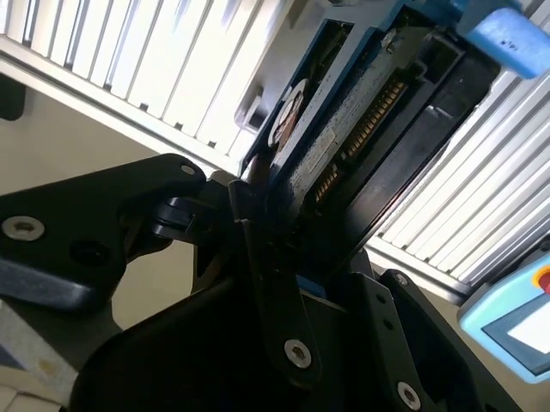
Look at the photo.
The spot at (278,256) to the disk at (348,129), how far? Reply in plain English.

Roughly 0.045 m in a straight line.

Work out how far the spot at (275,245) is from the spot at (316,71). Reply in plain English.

Around 0.100 m.

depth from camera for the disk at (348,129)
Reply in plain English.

Approximately 0.102 m.

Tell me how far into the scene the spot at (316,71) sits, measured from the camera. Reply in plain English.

The spot at (316,71) sits about 0.157 m away.

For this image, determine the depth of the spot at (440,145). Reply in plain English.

0.088 m.

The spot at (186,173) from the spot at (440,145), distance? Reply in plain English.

Roughly 0.072 m.

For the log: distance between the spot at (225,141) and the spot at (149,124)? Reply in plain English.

Somewhere around 0.084 m.

